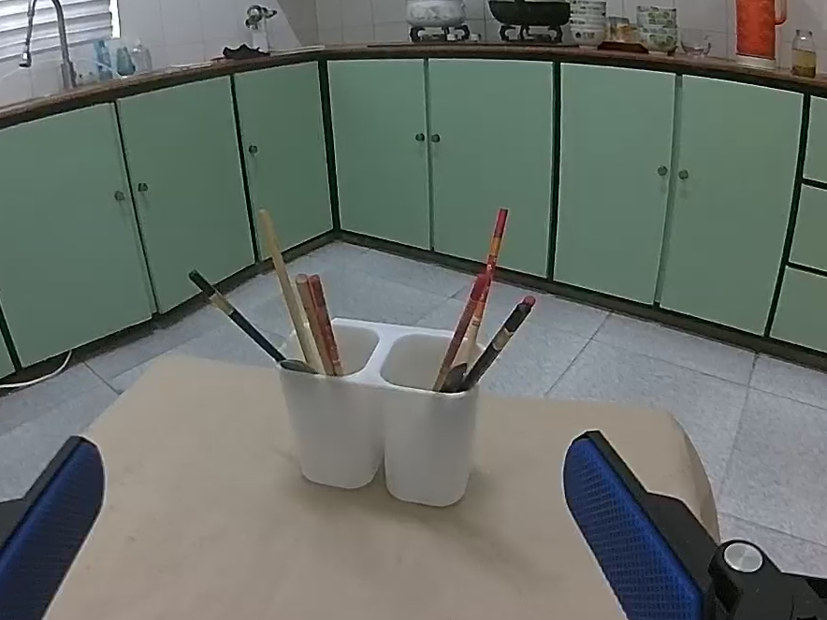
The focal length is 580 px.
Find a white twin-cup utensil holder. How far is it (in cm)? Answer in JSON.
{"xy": [367, 415], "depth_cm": 41.1}
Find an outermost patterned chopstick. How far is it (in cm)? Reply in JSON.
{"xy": [216, 297], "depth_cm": 37.5}
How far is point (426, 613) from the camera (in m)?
0.334
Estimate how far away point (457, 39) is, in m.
1.977
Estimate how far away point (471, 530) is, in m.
0.398
